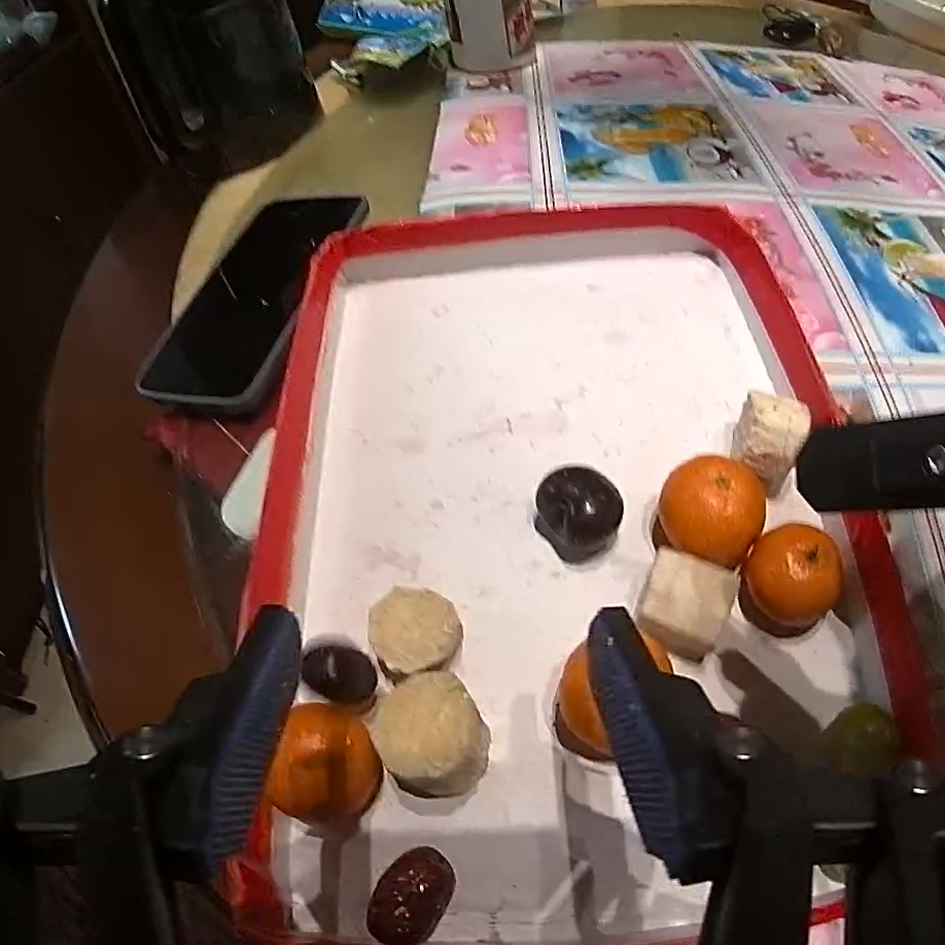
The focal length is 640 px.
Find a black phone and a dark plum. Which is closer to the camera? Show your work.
Black phone: pixel (250, 302), depth ≈ 31.9 cm
Dark plum: pixel (575, 511), depth ≈ 19.9 cm
Compare the depths: 19.9 < 31.9
Closer to the camera: dark plum
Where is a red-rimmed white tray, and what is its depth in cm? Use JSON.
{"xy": [286, 416], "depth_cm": 23.5}
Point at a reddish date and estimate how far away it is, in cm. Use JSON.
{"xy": [412, 896], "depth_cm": 14.2}
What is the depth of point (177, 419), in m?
0.301
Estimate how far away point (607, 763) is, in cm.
17.1
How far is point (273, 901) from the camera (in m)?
0.151
